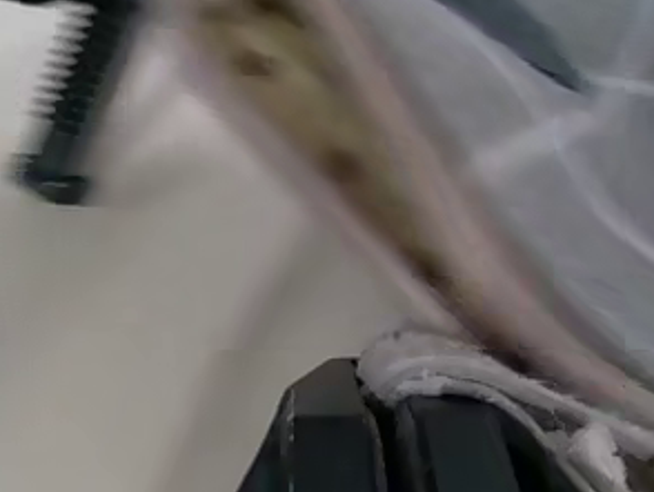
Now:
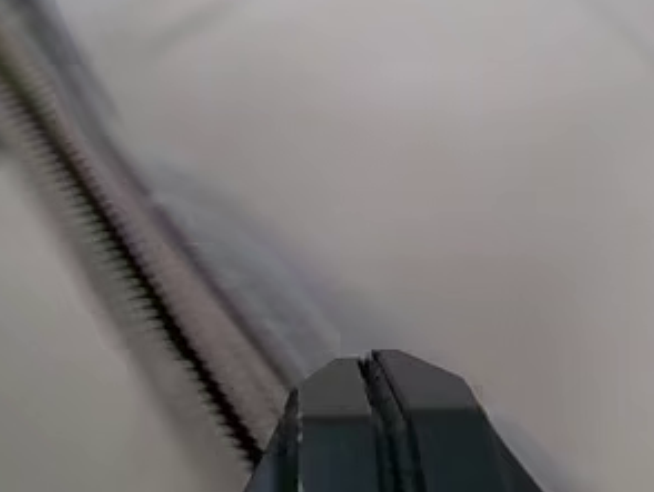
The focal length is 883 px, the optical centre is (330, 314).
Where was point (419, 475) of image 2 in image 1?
on the gripper
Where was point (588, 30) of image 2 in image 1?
out of view
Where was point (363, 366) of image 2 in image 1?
on the gripper
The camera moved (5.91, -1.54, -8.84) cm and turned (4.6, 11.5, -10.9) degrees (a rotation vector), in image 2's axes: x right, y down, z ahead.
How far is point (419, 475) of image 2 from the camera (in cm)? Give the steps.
Match in image 1: it moves with the camera, so can't triangulate
Estimated depth ~ 6.9 cm
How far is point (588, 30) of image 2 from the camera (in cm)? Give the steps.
Match in image 1: out of view, so can't triangulate
Estimated depth ~ 35.2 cm
